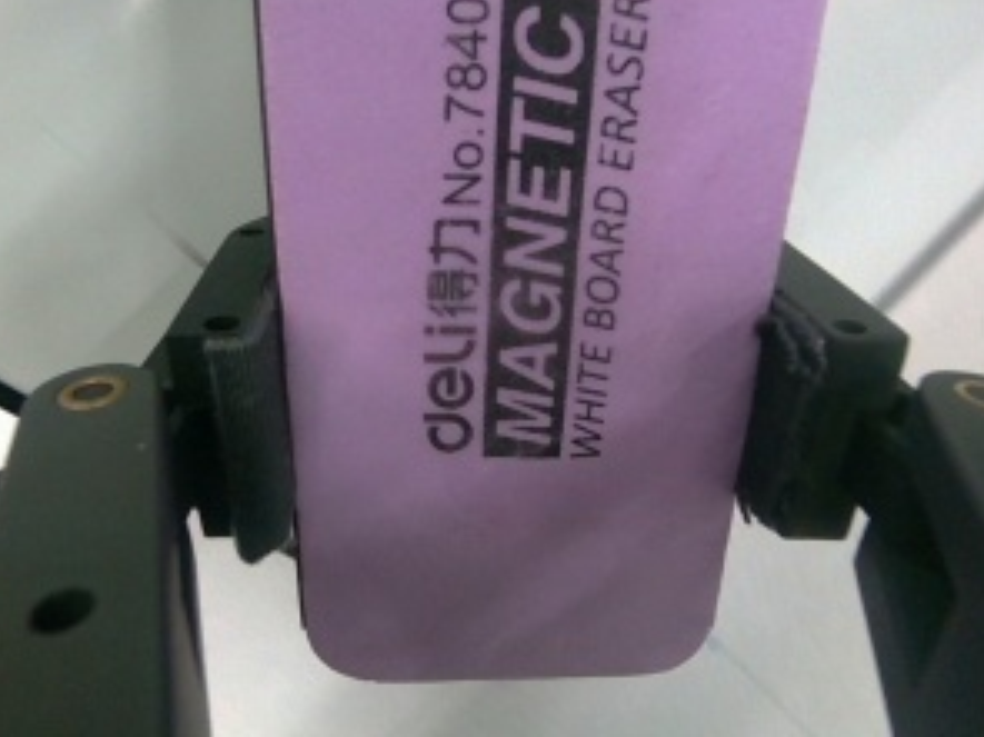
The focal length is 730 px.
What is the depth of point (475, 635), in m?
0.10
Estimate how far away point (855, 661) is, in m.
0.20
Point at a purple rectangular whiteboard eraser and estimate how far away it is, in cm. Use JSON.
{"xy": [535, 91], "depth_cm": 7.9}
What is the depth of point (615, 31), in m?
0.08
